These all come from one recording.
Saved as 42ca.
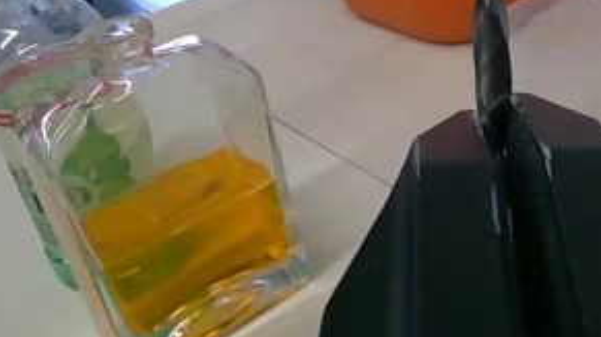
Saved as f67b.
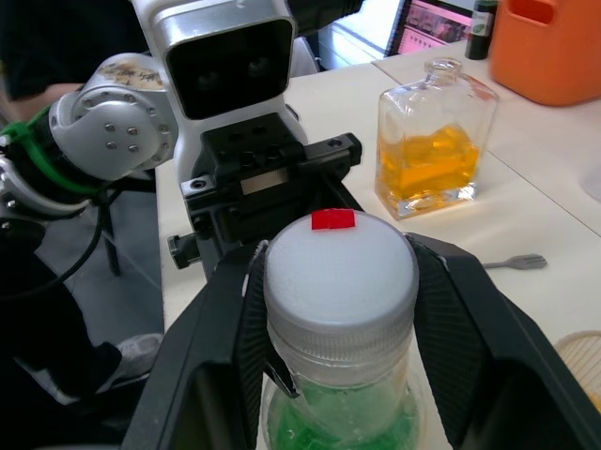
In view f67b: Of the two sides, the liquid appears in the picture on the right.
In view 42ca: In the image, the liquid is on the left.
